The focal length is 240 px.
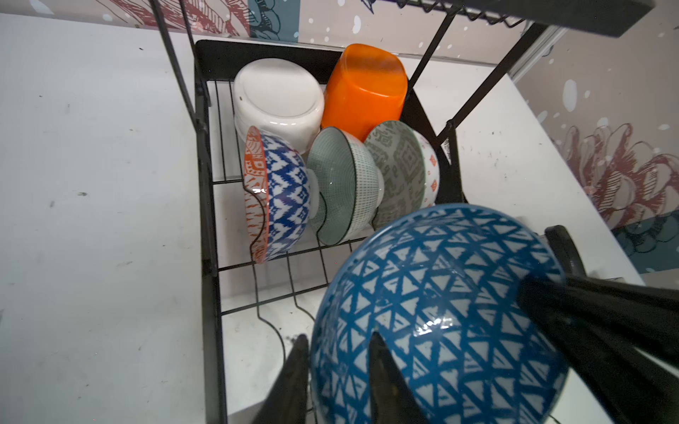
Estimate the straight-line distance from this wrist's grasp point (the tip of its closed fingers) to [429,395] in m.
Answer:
0.080

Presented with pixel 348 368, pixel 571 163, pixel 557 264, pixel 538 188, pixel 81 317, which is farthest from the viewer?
pixel 571 163

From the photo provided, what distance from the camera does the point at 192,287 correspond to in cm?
23.6

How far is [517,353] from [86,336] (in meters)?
0.316

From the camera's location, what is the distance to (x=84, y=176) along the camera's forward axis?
0.252m

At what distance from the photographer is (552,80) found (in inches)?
22.27

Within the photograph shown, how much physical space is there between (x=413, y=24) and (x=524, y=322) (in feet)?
1.827

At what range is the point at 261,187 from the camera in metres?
0.176

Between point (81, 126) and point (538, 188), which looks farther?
point (538, 188)

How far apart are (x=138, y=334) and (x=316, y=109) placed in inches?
10.47

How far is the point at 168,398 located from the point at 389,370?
0.228 metres

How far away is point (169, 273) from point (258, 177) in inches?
5.77

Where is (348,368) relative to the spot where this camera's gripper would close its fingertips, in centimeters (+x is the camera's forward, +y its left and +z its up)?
(3.0, -0.6, -2.8)

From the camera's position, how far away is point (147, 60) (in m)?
0.332

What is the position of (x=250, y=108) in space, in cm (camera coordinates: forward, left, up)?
(24.8, 9.1, 9.6)

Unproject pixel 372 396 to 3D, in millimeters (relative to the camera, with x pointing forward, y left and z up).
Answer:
(78, -11, -58)

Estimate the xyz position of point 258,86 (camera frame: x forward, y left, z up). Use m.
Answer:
(0.262, 0.087, 0.124)

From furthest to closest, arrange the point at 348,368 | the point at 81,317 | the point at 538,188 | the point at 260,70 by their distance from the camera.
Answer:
1. the point at 538,188
2. the point at 260,70
3. the point at 81,317
4. the point at 348,368

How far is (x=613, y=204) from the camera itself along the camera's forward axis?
0.487 m

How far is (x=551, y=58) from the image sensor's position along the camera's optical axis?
564 millimetres

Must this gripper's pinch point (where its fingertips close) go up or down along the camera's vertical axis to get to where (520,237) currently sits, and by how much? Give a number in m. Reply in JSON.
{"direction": "up", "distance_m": 0.038}

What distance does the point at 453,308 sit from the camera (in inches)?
5.43

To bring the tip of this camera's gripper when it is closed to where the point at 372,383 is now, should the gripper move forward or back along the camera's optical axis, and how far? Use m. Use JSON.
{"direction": "back", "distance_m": 0.018}

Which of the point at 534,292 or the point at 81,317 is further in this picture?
the point at 81,317

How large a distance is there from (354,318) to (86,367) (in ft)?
0.764

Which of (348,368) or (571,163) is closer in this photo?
(348,368)

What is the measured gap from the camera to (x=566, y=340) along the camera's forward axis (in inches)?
3.87
